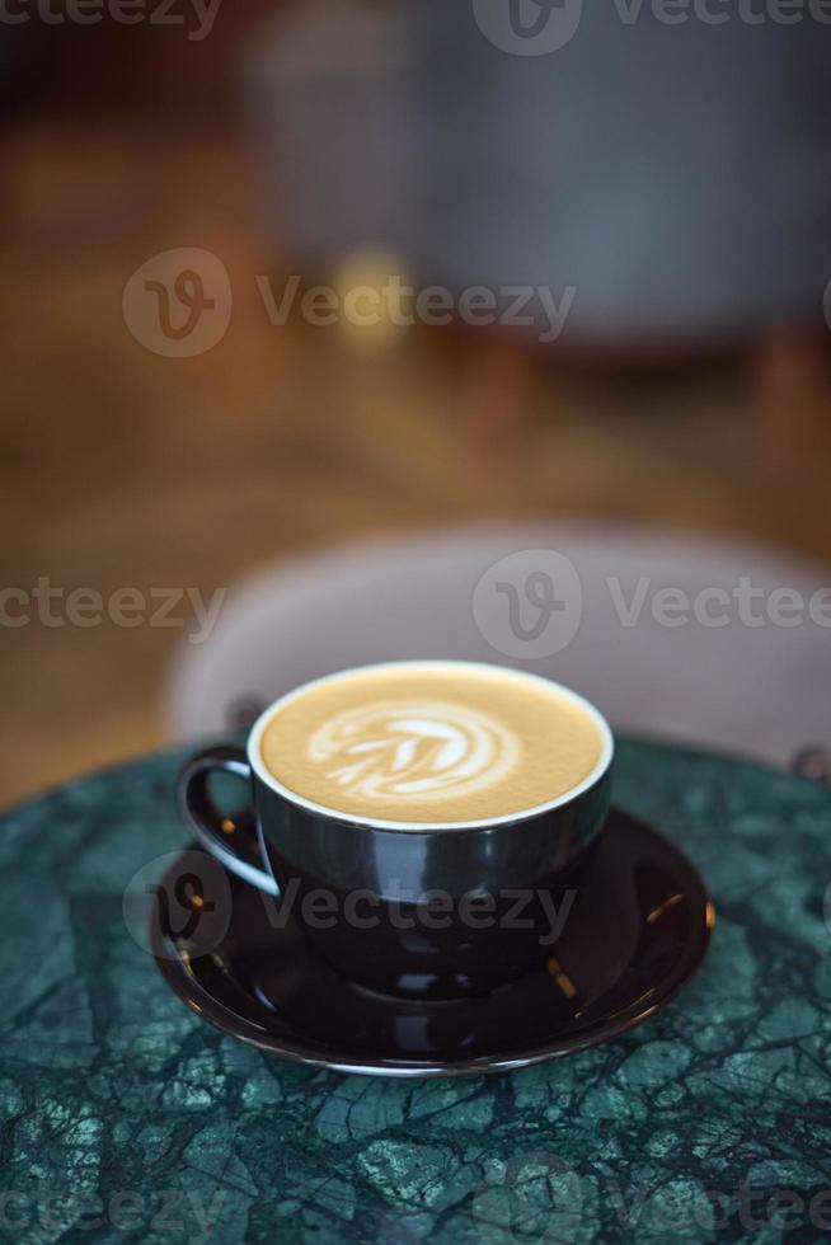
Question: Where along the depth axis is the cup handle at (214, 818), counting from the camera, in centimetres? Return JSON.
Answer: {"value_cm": 63.3}

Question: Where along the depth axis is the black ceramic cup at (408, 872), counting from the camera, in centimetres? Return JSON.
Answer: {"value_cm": 56.7}

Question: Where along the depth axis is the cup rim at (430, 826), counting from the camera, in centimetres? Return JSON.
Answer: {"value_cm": 56.1}

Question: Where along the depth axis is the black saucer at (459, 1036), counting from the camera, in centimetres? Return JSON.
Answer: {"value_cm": 58.3}

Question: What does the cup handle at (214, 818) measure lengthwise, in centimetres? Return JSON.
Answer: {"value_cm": 4.4}

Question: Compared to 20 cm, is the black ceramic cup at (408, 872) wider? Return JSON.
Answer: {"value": false}

